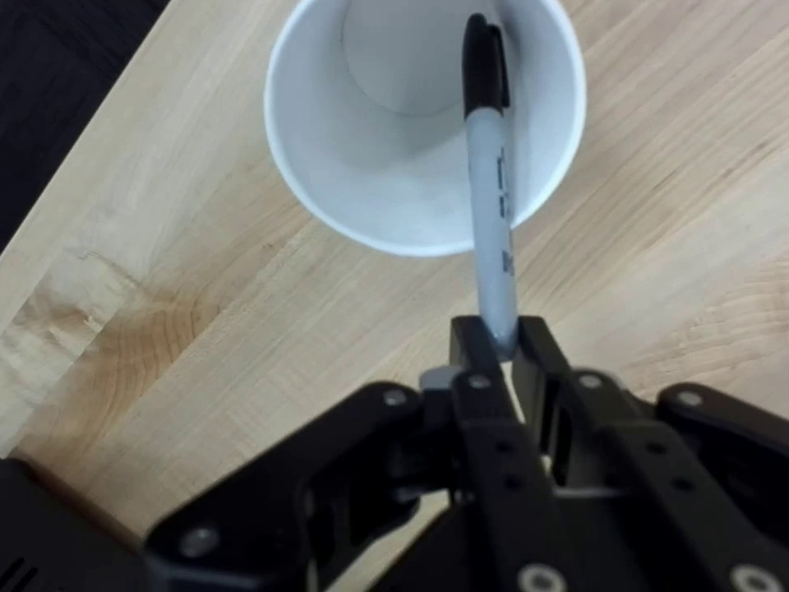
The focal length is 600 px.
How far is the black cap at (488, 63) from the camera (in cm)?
17.7
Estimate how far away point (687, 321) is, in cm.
30.1
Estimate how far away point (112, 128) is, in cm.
29.9
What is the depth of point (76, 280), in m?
0.340
